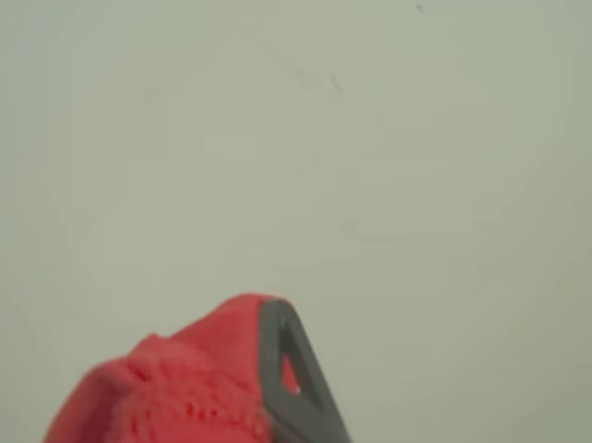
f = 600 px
Question: what is distance between the pale wall at (x=232, y=63) and point (x=127, y=213)
Answer in a sentence.
Answer: The Euclidean distance from the pale wall at (x=232, y=63) to point (x=127, y=213) measures 6.3in.

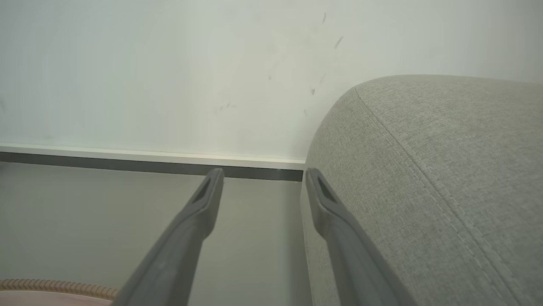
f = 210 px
Question: what is distance between the seat at (x=424, y=183) and point (x=247, y=229)
Answer in a sentence.
Answer: The Euclidean distance from the seat at (x=424, y=183) to point (x=247, y=229) measures 14.9in.

